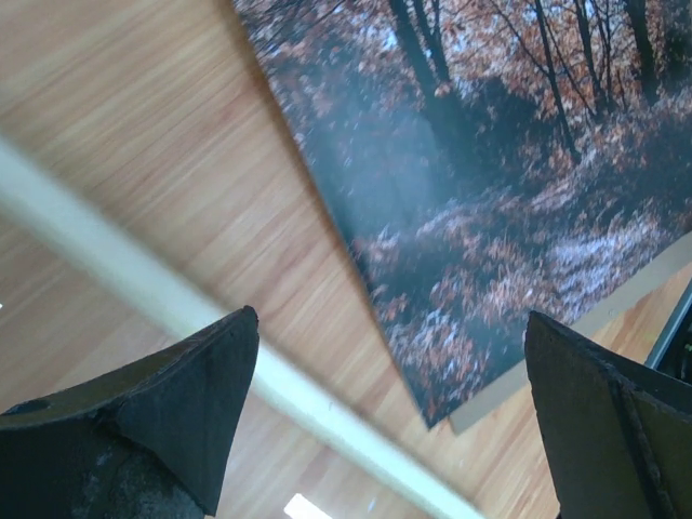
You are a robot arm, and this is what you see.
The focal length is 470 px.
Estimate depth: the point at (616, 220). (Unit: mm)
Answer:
335
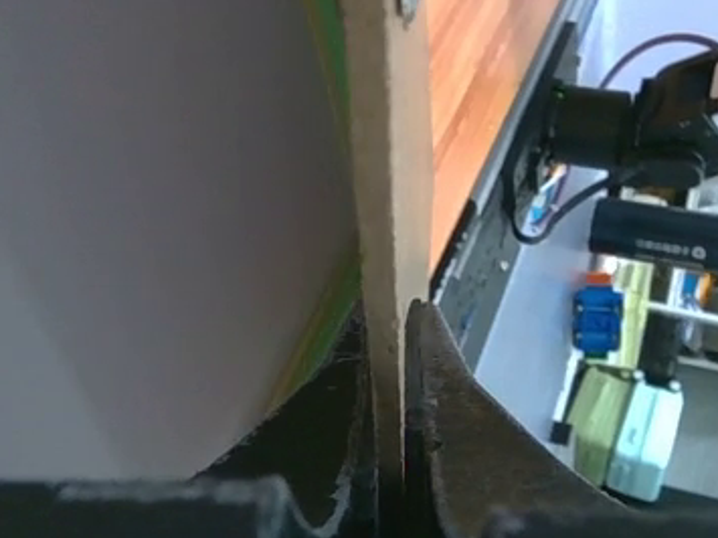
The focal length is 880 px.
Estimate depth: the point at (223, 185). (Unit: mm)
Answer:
275
